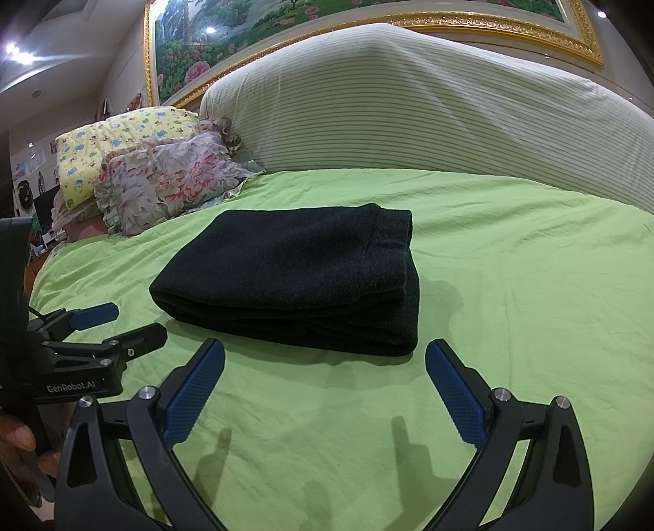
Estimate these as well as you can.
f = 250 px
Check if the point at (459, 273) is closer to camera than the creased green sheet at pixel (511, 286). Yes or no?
No.
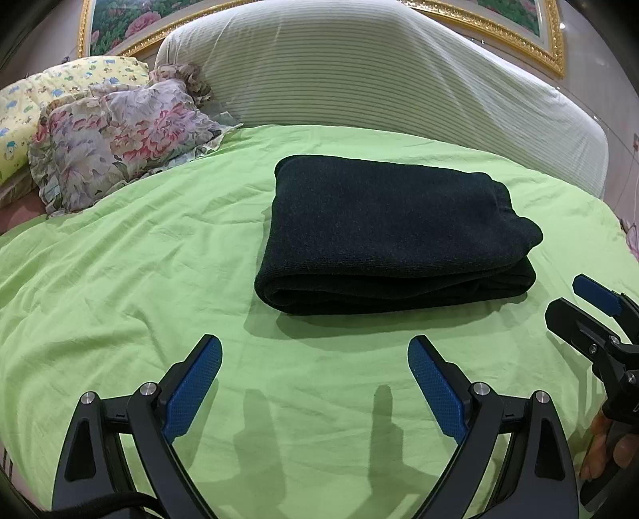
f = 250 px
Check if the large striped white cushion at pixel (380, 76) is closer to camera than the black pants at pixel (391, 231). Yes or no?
No.
